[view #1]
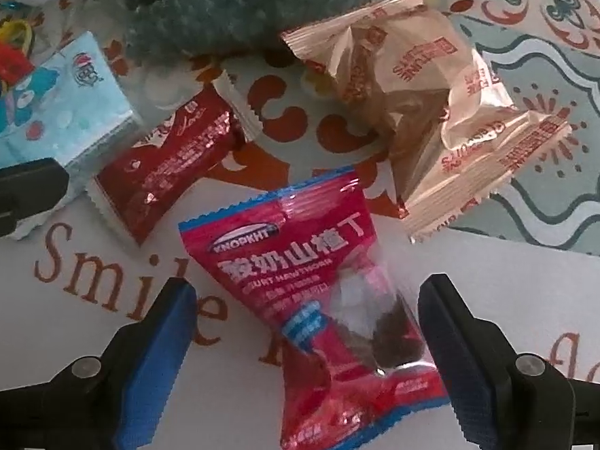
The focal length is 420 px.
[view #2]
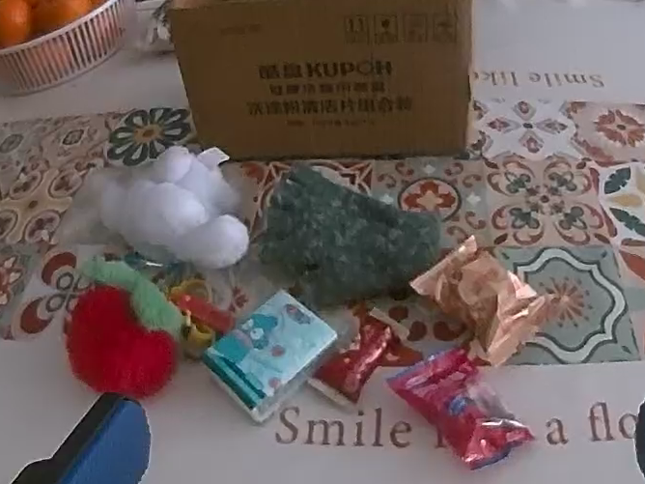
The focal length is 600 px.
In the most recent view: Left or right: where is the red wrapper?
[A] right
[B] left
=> [A]
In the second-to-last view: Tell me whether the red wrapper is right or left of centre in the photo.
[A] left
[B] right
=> [A]
